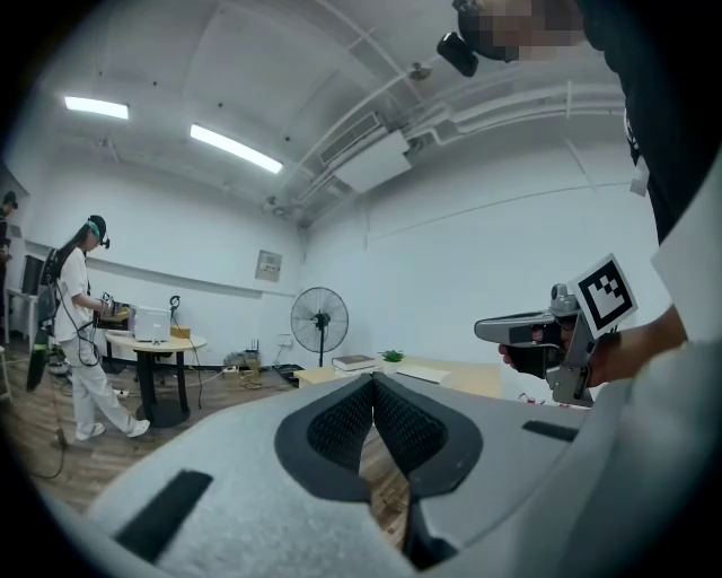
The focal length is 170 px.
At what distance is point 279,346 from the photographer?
2827mm

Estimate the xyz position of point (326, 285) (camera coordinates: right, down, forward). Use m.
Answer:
(-0.587, -0.064, 2.616)

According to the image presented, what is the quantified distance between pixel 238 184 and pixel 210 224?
762 mm

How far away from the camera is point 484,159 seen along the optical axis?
50.79 inches

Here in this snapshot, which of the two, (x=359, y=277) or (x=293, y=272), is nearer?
(x=359, y=277)

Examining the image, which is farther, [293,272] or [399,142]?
[293,272]

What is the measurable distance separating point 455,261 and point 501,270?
40.4 cm

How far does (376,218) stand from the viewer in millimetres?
2156

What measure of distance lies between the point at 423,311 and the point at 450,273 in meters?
0.426

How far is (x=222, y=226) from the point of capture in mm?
2168

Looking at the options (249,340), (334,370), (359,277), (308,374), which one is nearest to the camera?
(308,374)

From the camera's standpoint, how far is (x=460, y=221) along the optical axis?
142.9cm

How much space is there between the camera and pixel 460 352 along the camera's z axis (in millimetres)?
1273

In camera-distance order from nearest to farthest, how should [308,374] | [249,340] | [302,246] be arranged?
[308,374]
[249,340]
[302,246]

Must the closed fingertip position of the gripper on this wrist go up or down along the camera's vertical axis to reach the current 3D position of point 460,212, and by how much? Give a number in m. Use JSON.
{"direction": "up", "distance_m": 0.790}

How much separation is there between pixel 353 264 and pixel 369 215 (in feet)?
2.397

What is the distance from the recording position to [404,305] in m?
1.703

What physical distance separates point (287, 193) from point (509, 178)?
10.093ft

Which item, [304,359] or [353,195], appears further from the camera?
[304,359]

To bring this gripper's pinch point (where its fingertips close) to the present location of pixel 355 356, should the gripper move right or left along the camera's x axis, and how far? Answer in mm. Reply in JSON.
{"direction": "left", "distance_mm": 61}

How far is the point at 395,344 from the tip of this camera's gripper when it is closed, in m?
1.702

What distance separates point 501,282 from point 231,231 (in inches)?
139.39

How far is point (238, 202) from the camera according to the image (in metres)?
2.331

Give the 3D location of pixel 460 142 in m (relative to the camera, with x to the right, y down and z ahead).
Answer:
(1.125, -1.710, 1.466)

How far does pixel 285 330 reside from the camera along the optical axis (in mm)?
2952

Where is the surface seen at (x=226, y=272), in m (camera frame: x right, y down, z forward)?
(-2.159, -0.259, 2.239)

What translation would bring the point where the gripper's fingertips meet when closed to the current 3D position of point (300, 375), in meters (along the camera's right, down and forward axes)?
(-0.344, 0.403, 0.706)
